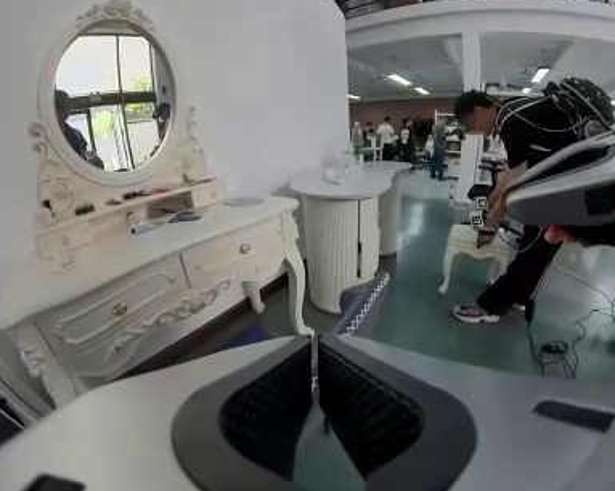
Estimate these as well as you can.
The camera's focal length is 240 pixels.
further back: point (203, 344) or point (418, 225): point (418, 225)
camera proximity point (294, 5) vs point (469, 291): point (294, 5)
measured depth of point (180, 24): 69 centimeters
depth to point (447, 316): 132 centimeters
dist point (447, 316) to point (397, 249): 90 centimeters
depth of point (397, 249): 213 centimeters
